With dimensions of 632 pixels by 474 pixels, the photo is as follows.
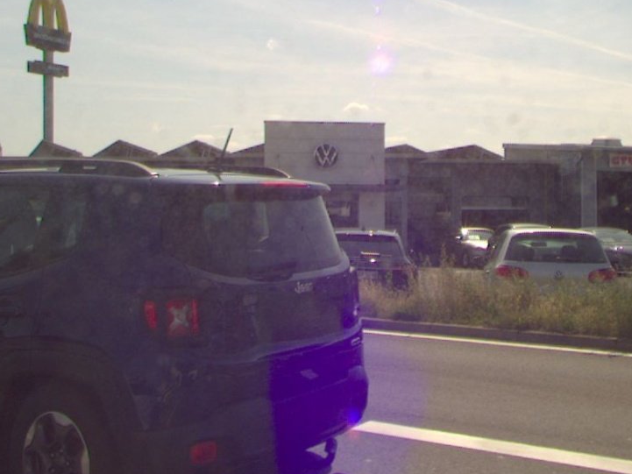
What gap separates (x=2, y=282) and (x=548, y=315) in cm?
630

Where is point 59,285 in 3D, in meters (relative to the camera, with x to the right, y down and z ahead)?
(-1.12, 0.20, 3.86)

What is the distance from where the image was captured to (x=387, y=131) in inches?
1245

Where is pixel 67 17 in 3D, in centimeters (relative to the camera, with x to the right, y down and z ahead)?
(-1451, -1242, 5061)

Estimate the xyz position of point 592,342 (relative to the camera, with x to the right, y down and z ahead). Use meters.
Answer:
(2.71, 0.98, 8.35)

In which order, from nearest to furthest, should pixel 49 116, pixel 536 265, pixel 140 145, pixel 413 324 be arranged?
pixel 413 324 → pixel 536 265 → pixel 140 145 → pixel 49 116

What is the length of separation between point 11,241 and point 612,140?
3861 centimetres

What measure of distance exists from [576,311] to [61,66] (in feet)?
151

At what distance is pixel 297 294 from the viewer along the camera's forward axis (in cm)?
375

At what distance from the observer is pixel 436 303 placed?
393 inches

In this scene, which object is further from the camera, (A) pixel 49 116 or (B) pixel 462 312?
(A) pixel 49 116

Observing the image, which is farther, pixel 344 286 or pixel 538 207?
pixel 538 207

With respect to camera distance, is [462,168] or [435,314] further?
[462,168]

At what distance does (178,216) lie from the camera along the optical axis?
144 inches

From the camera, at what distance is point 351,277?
13.8 feet

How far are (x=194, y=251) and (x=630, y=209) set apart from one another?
44346 millimetres

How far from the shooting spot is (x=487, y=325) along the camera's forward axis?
9152 millimetres

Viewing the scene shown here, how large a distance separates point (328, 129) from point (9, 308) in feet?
90.4

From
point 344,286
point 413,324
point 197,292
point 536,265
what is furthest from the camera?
point 536,265

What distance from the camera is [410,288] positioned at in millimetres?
10853

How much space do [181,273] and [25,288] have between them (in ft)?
2.87

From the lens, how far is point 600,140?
3985 centimetres

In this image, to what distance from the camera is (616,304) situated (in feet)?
28.7
